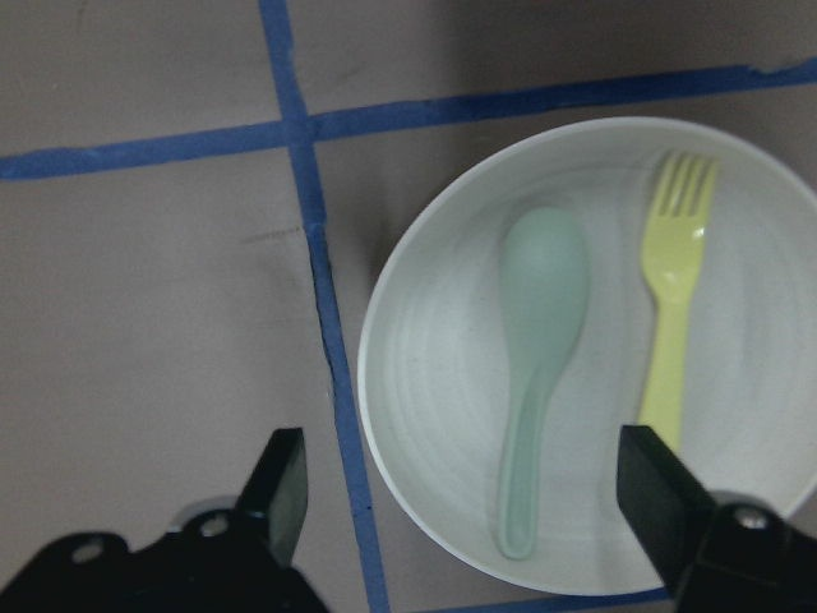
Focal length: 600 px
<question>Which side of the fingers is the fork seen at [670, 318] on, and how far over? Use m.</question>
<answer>right by 0.087 metres</answer>
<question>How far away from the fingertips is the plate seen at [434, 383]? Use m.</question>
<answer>~0.096 metres</answer>
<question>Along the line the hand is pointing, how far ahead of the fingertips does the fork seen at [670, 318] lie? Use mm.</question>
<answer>~86 millimetres</answer>
